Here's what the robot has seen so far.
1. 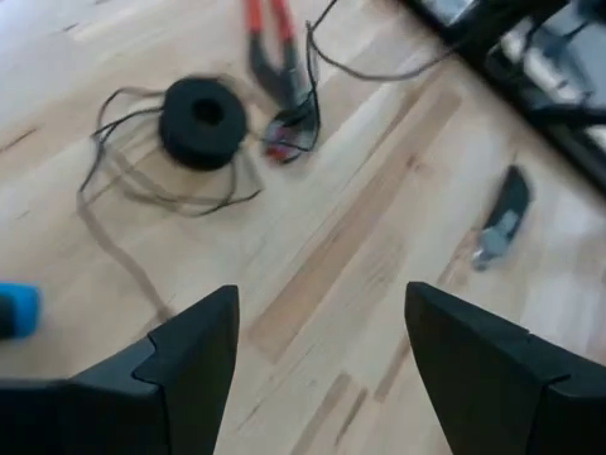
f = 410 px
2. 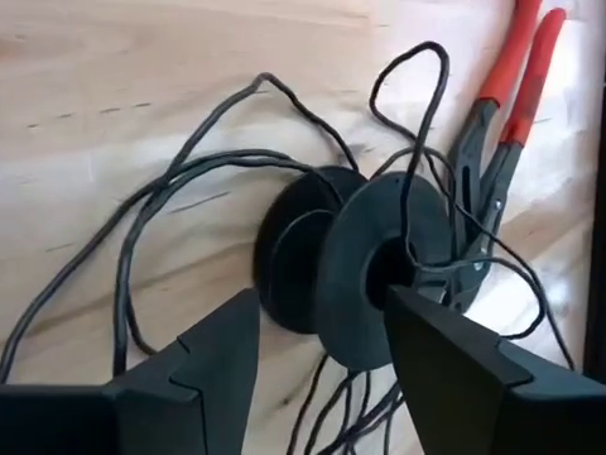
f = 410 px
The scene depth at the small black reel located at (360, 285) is 0.13 m.
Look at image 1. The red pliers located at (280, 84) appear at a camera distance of 0.40 m.
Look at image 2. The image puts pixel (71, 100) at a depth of 0.10 m.
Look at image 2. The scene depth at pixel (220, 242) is 0.13 m.
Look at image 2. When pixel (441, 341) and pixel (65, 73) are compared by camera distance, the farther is pixel (65, 73).
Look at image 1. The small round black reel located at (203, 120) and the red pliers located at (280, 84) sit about 0.11 m from each other.
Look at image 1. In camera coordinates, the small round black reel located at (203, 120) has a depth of 0.32 m.
